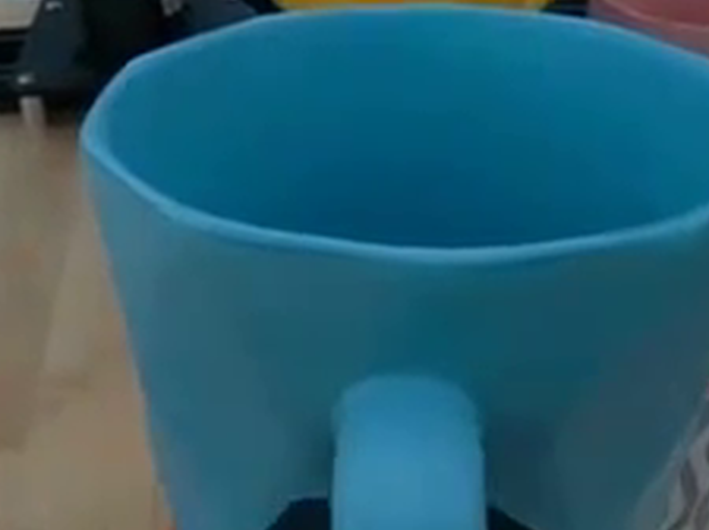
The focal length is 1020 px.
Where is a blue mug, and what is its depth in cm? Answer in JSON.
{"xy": [433, 197], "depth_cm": 17.3}
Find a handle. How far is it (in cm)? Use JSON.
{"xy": [411, 452], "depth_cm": 9.6}
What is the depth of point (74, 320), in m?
0.418
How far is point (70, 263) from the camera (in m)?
0.450
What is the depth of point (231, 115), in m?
0.158
